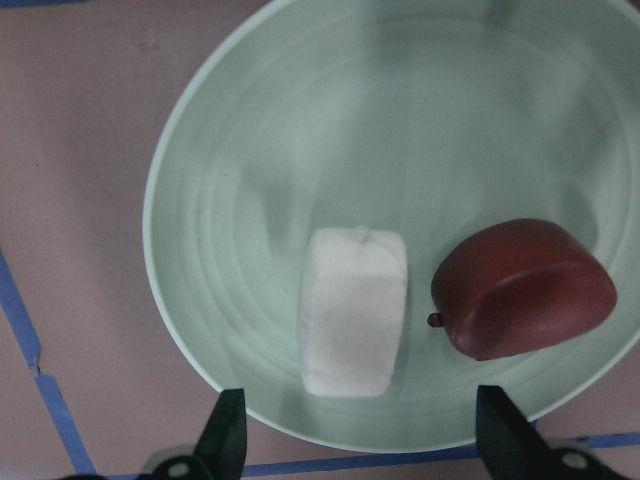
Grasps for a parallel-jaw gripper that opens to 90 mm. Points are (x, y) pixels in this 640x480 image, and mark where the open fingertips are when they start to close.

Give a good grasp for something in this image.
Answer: [[270, 282], [417, 293]]

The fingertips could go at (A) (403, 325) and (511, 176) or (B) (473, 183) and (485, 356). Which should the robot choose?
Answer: B

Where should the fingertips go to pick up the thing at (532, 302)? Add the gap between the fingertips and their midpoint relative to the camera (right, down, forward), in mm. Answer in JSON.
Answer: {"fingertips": [[451, 349], [569, 189]], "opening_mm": 83, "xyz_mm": [74, 14, 189]}

